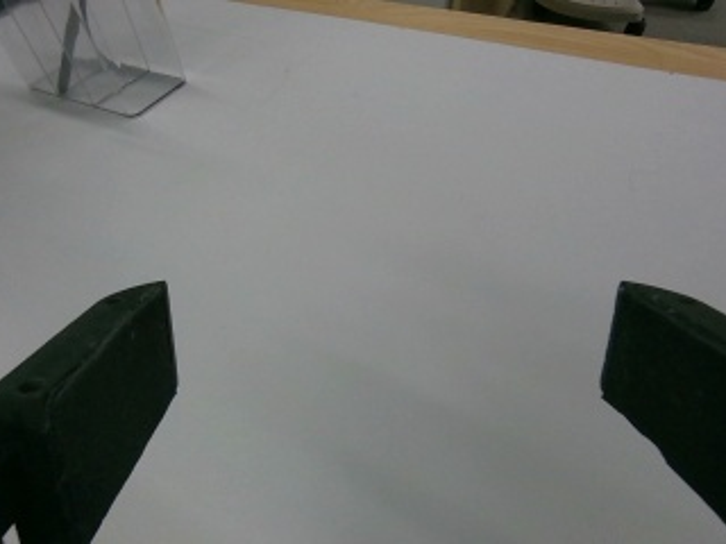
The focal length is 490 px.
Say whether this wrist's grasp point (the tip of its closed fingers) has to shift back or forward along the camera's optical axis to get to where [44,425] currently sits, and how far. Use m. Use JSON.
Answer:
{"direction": "back", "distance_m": 0.057}

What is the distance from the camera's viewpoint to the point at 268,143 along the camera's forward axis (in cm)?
30.9

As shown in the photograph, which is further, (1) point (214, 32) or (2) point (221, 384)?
(1) point (214, 32)

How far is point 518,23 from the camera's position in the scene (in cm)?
44.1

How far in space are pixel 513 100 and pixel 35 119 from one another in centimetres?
34.0

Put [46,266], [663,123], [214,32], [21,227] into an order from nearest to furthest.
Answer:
[46,266] → [21,227] → [663,123] → [214,32]

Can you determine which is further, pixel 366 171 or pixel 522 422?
pixel 366 171

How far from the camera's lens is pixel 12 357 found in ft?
0.693

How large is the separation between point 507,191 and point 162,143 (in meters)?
0.218

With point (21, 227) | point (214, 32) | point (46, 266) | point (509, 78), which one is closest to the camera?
point (46, 266)

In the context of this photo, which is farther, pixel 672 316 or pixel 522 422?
pixel 522 422

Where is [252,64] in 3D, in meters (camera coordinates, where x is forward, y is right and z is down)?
(0.382, -0.087, -0.163)

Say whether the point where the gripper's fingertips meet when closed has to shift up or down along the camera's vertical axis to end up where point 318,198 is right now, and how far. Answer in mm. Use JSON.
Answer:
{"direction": "up", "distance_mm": 49}

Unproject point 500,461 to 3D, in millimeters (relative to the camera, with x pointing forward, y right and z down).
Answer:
(173, 48, 66)

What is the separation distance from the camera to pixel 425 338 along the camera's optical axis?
20.8cm

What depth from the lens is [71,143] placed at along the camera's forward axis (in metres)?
0.323

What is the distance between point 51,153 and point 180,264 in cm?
15.7

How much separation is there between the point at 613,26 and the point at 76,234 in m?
1.863

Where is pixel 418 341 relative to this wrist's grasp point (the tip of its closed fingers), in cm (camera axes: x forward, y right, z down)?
(9.5, 1.9, 2.1)

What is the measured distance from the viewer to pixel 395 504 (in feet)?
0.541

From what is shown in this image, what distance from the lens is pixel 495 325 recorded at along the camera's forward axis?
0.211 meters

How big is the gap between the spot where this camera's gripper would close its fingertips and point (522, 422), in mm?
99

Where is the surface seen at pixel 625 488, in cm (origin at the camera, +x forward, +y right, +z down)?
(16.5, 8.7, 7.2)

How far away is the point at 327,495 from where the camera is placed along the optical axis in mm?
168

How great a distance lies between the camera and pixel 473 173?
0.913ft

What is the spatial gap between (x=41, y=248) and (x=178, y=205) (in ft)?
0.246

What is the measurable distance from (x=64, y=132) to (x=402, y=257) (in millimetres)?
263
